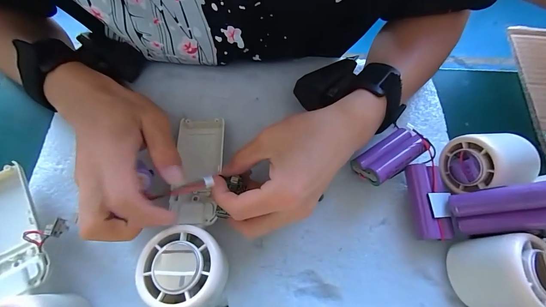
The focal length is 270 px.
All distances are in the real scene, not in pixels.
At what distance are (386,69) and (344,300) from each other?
0.198 meters

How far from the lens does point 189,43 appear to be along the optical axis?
248mm

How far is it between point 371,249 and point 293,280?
2.93 inches

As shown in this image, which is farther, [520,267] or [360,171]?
[360,171]

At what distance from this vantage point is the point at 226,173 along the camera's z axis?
0.234 m

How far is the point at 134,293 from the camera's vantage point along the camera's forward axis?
0.224 m

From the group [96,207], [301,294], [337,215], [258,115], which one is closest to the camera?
[96,207]

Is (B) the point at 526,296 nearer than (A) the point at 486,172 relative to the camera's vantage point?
Yes

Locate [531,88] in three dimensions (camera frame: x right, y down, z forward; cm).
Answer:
(29.7, -7.4, 31.4)

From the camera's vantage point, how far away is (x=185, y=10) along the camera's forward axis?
0.237 meters

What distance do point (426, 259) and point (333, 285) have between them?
0.084 meters

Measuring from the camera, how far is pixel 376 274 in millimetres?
235

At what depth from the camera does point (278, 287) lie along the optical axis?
8.95 inches

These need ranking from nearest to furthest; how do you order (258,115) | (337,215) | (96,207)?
(96,207), (337,215), (258,115)

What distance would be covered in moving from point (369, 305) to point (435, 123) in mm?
194

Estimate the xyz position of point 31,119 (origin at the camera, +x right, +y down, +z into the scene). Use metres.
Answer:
(-0.261, -0.037, 0.296)

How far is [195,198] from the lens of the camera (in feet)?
0.776

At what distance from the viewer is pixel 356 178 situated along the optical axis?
0.857 feet

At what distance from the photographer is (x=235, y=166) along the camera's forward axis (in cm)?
22.6

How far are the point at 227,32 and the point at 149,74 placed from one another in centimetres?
10.0

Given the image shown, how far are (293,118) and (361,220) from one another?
11.7 cm

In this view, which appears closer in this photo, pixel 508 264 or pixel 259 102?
pixel 508 264

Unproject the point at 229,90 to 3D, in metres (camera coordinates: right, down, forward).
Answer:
(-0.045, -0.066, 0.285)
